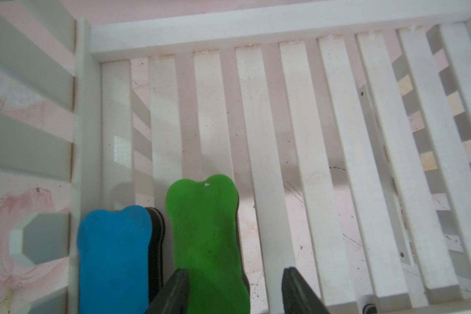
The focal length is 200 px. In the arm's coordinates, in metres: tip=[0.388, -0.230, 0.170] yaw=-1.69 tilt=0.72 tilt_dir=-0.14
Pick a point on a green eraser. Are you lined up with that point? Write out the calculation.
Green eraser: pixel (207, 240)
Going straight down, the gripper lands at: (236, 279)
Offset right in the image ≈ -0.014 m
Offset up in the image ≈ 0.017 m
Image right, in the arm's axes = (cos(yaw), sin(yaw)) = (cos(-1.69), sin(-1.69)) = (-0.119, -0.993)
Image up, in the arm's axes = (-sin(yaw), cos(yaw)) = (0.993, -0.119)
Move = offset right × image right + offset up × image up = -0.014 × (-0.119, -0.993) + 0.017 × (0.993, -0.119) = (0.019, 0.012) m
New position = tip + move = (0.388, -0.230) + (0.019, 0.012) = (0.407, -0.218) m
Length of the move = √(0.019² + 0.012²) = 0.022 m
Lined up (within 0.02 m)? 0.022 ≥ 0.02, so no
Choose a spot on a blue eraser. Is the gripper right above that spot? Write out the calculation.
Blue eraser: pixel (112, 271)
Going straight down, the gripper lands at: (236, 279)
Offset right in the image ≈ -0.061 m
Offset up in the image ≈ 0.004 m
Image right, in the arm's axes = (cos(yaw), sin(yaw)) = (cos(-1.69), sin(-1.69)) = (-0.119, -0.993)
Image up, in the arm's axes = (-sin(yaw), cos(yaw)) = (0.993, -0.119)
Move = offset right × image right + offset up × image up = -0.061 × (-0.119, -0.993) + 0.004 × (0.993, -0.119) = (0.011, 0.060) m
New position = tip + move = (0.388, -0.230) + (0.011, 0.060) = (0.399, -0.170) m
Length of the move = √(0.011² + 0.060²) = 0.061 m
Lined up (within 0.02 m)? 0.061 ≥ 0.02, so no
